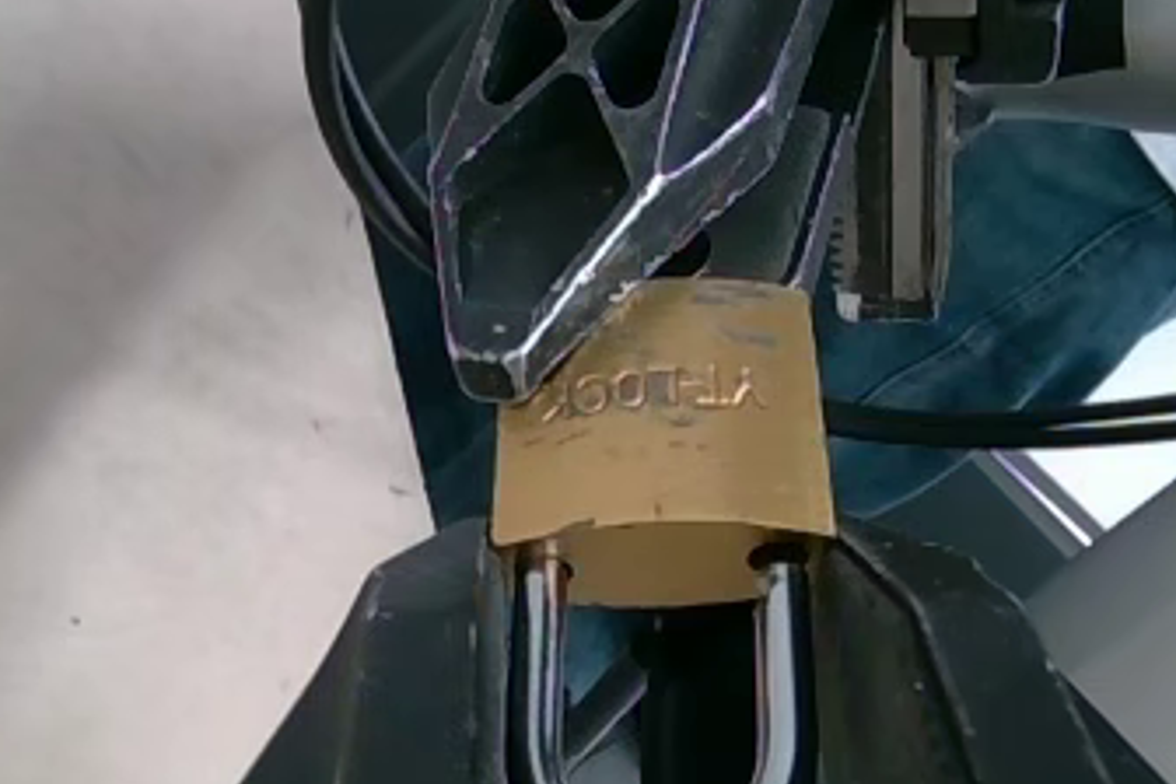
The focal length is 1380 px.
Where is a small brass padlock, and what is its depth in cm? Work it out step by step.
Location: (659, 442)
Edges: (495, 461), (822, 429)
Span in the image = sqrt((822 - 495)**2 + (461 - 429)**2) = 329 px
Actual span ~ 2.3 cm
Distance from the camera = focal length * actual span / span in the image = 1380 * 2.3 / 329 = 9.6 cm
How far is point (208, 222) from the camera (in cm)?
31.6
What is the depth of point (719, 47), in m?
0.10
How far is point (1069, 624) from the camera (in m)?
0.29
